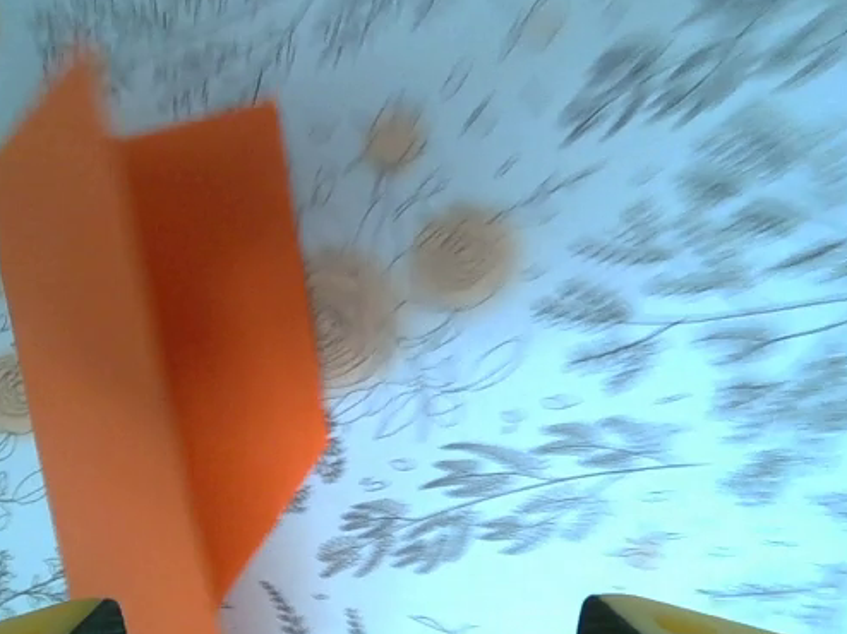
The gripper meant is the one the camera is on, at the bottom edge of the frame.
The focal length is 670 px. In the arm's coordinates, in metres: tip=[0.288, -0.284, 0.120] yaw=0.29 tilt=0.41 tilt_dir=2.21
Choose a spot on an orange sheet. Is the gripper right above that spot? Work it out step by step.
Orange sheet: at (196, 381)
Going straight down, the gripper lands at: (398, 474)
Gap right in the image ≈ -0.061 m
Gap up in the image ≈ 0.027 m
Image right, in the arm's axes = (cos(yaw), sin(yaw)) = (cos(0.29), sin(0.29)) = (0.958, 0.286)
Image up, in the arm's axes = (-sin(yaw), cos(yaw)) = (-0.286, 0.958)
Move = gap right × image right + gap up × image up = -0.061 × (0.958, 0.286) + 0.027 × (-0.286, 0.958) = (-0.066, 0.008) m
New position = tip + move = (0.288, -0.284) + (-0.066, 0.008) = (0.222, -0.276) m
Distance to move = √((-0.066)² + 0.008²) = 0.066 m
Lined up (within 0.02 m)? 0.066 ≥ 0.02, so no
